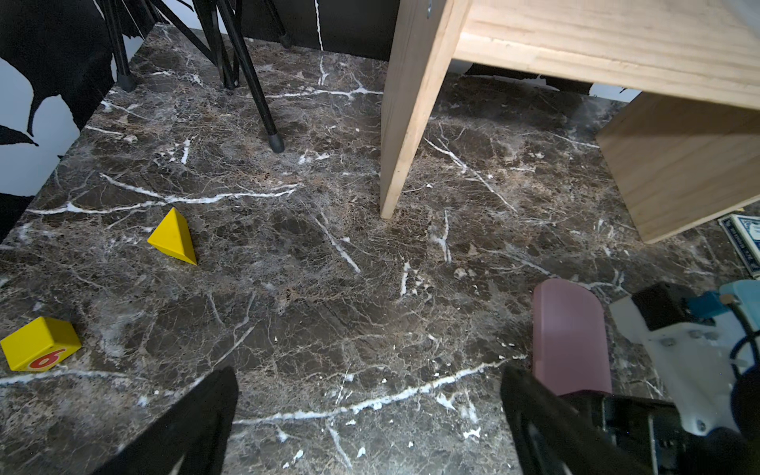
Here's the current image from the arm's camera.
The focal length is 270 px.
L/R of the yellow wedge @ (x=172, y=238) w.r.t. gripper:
left
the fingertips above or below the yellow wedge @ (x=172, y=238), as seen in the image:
below
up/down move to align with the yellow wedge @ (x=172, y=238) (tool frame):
4 centimetres down
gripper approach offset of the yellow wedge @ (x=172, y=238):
17 centimetres
